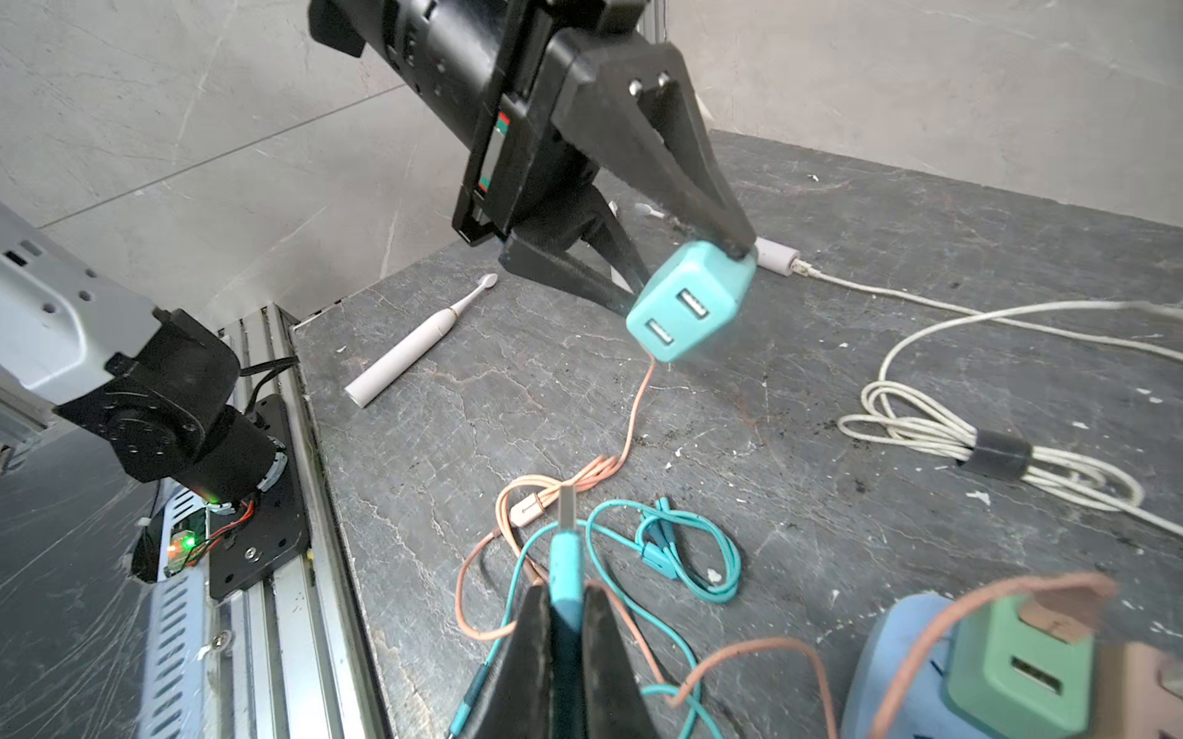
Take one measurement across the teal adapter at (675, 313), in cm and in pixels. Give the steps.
Real span ≈ 4.4 cm
Endpoints: (643, 346), (730, 259)
Span in pixels = sqrt((730 - 643)^2 + (346 - 259)^2) = 123 px
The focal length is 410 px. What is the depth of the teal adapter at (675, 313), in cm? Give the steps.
Depth = focal length * real span / span in pixels = 410 * 4.4 / 123 = 14.7 cm
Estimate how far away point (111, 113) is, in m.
0.432
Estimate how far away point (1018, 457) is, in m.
0.237
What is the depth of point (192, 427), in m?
0.286
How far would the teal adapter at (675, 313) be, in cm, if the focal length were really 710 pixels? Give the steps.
Depth = focal length * real span / span in pixels = 710 * 4.4 / 123 = 25.4 cm
